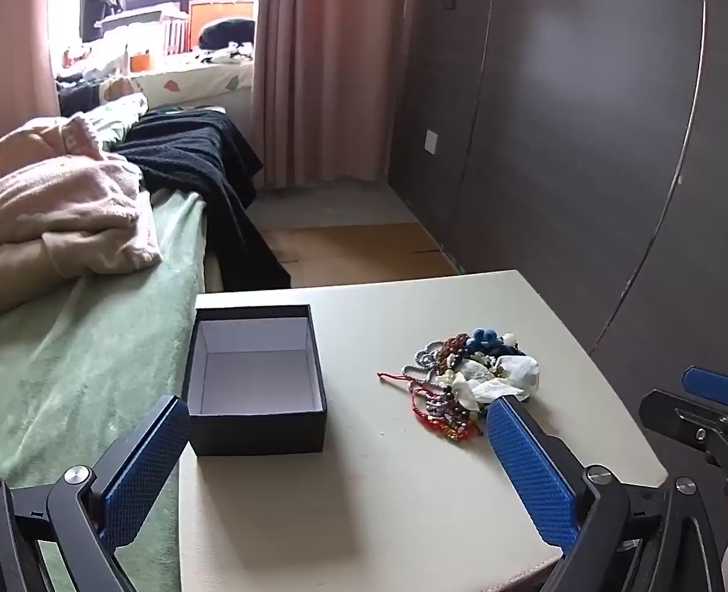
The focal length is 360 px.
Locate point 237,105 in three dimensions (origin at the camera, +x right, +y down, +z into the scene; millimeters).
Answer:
(-561, -869, 1405)

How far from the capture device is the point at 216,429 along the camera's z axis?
0.726 ft

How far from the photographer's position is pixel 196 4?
155.7cm

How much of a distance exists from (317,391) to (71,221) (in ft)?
1.347

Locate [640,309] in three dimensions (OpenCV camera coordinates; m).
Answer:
(0.570, 0.028, 0.583)

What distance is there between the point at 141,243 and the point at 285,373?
291 millimetres

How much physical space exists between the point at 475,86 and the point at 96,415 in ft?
4.162

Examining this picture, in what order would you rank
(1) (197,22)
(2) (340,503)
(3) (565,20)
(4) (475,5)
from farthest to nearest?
(1) (197,22) > (4) (475,5) > (3) (565,20) > (2) (340,503)

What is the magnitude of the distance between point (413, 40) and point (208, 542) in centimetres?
176.3

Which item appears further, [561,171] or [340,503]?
[561,171]

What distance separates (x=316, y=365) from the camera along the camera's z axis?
0.864 feet

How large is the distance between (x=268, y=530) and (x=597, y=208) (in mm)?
829

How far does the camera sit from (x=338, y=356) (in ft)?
1.144

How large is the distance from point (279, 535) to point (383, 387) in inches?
6.39

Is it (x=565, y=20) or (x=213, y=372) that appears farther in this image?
(x=565, y=20)

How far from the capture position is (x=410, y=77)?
1406mm

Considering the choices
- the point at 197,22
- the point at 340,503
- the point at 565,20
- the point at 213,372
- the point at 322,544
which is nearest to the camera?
the point at 322,544

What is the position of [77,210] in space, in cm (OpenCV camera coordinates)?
(-39.3, -11.9, 37.3)

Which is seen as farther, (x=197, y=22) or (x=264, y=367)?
(x=197, y=22)

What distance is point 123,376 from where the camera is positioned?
288 mm

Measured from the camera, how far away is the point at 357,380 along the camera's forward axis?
0.329 meters

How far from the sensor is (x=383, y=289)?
438 millimetres

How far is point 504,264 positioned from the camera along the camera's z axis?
1.031 m
